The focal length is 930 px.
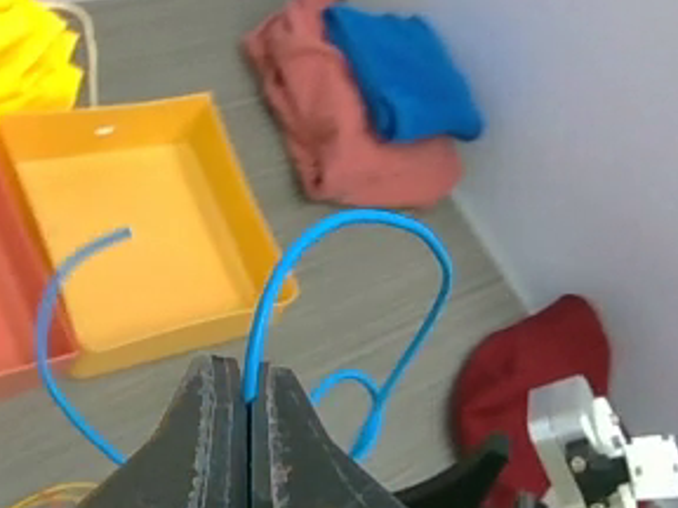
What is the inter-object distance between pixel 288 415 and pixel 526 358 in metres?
0.74

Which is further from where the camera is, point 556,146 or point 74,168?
point 556,146

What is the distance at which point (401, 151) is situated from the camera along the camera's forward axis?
0.87 metres

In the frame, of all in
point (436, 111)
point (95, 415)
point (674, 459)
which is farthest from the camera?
point (436, 111)

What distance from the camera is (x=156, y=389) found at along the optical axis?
2.259ft

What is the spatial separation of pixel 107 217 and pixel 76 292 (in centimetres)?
7.7

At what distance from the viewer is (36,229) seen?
65.0 cm

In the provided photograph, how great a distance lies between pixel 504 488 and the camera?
74.3 centimetres

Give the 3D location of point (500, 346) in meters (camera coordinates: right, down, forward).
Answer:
(0.141, 0.083, 0.833)

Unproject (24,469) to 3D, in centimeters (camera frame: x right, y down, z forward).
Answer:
(-21.5, 14.7, 61.5)

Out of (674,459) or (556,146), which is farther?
(556,146)

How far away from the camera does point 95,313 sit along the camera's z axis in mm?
694

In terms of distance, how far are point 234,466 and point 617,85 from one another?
791mm

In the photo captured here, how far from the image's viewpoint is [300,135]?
0.85m

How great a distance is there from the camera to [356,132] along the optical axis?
83.7cm

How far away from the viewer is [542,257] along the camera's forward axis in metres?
0.93

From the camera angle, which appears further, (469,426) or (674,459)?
(469,426)

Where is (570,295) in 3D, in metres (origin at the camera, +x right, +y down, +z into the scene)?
(0.218, 0.039, 0.897)

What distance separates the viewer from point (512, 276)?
36.23 inches

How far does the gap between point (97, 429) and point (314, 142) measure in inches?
13.15

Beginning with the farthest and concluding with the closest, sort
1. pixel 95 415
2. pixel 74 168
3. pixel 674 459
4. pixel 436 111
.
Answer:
pixel 436 111
pixel 74 168
pixel 95 415
pixel 674 459

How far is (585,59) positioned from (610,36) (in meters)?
0.03

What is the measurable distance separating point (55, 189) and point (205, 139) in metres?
0.14
